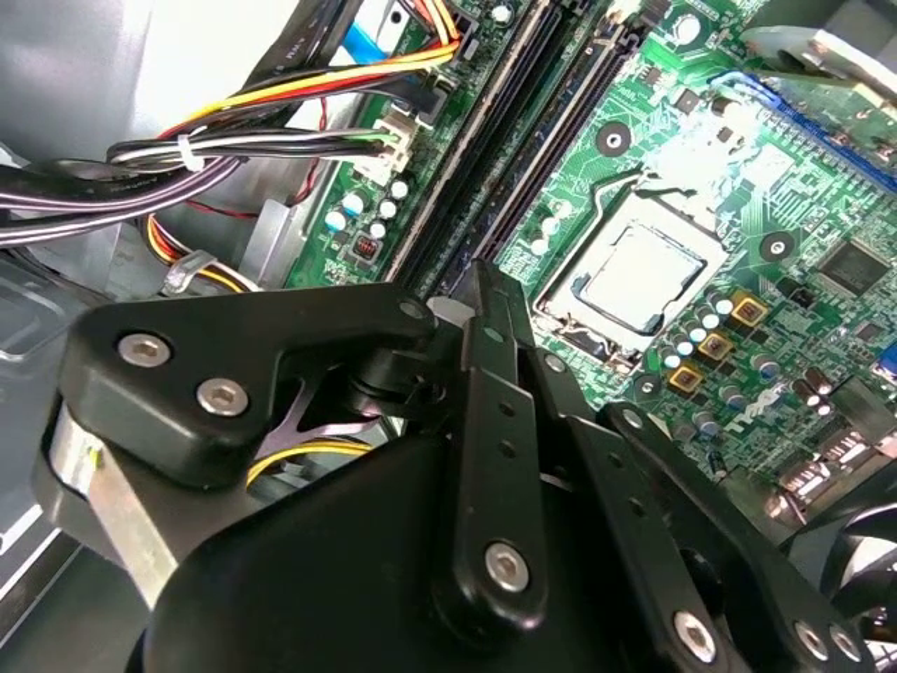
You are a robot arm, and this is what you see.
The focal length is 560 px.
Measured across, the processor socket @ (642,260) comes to 0.065 m.
